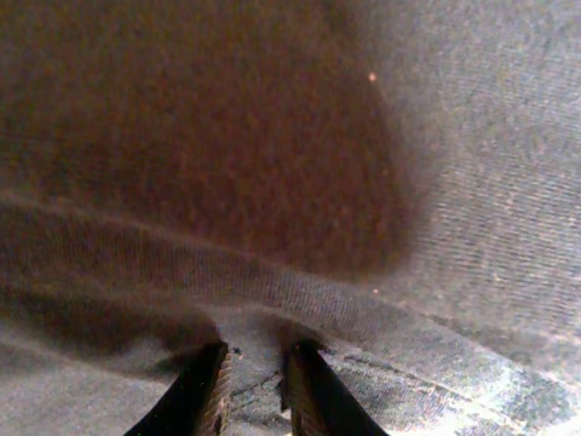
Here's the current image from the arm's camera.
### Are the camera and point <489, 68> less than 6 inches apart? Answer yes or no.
yes

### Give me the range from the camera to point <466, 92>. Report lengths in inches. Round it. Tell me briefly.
3 inches or so.

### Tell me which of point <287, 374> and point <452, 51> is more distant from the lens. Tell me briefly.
Probably point <287, 374>.

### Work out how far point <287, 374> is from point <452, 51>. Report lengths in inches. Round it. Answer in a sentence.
They're about 3 inches apart.

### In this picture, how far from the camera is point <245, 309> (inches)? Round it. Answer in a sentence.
Point <245, 309> sits about 3 inches away.

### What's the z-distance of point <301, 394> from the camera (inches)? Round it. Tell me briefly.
About 3 inches.

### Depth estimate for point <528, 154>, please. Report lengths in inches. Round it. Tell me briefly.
About 3 inches.

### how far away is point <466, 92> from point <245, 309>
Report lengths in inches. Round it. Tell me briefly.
Roughly 2 inches.

